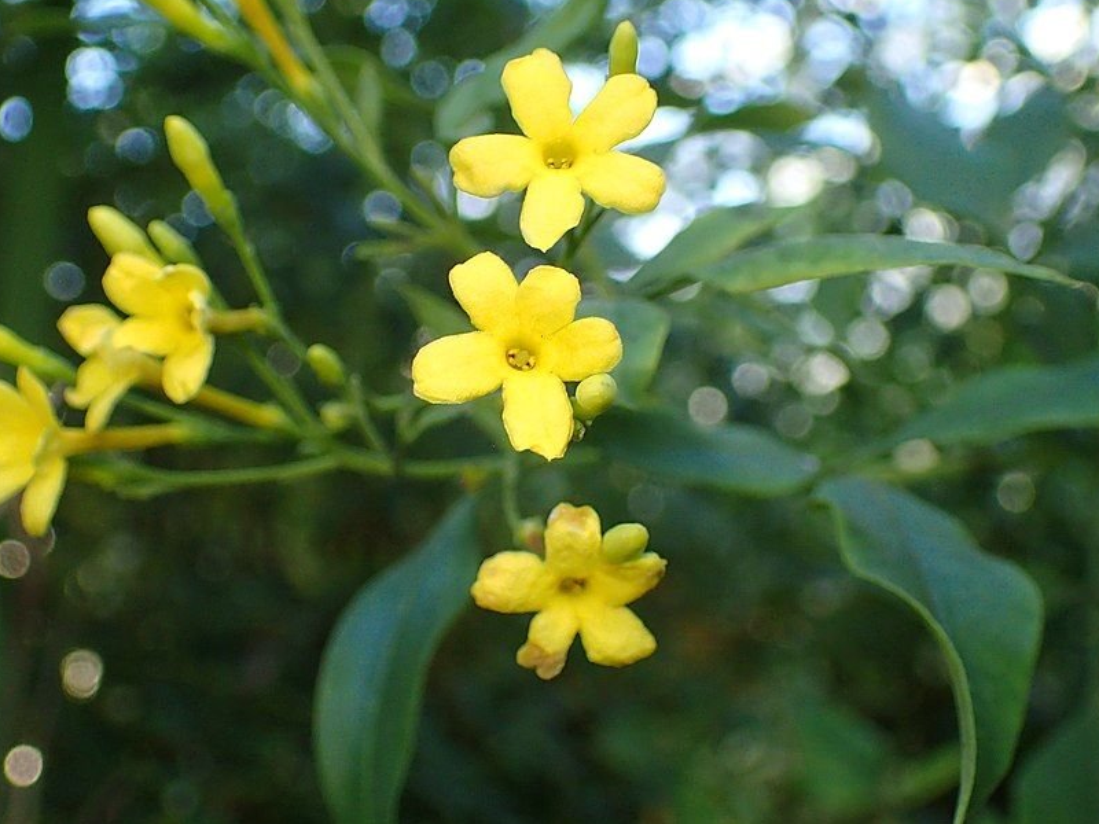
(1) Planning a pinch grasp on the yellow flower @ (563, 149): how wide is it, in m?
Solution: about 0.016m
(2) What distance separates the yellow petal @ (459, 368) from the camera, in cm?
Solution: about 14.9cm
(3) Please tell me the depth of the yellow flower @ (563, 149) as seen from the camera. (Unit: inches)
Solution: about 6.2in
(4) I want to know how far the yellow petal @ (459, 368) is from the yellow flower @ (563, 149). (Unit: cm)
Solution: about 2.1cm
